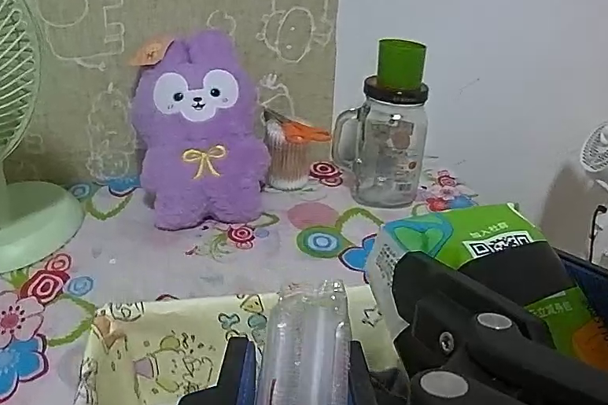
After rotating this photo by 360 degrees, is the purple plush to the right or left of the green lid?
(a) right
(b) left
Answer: b
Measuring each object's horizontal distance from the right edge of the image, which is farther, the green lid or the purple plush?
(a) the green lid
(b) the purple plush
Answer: b
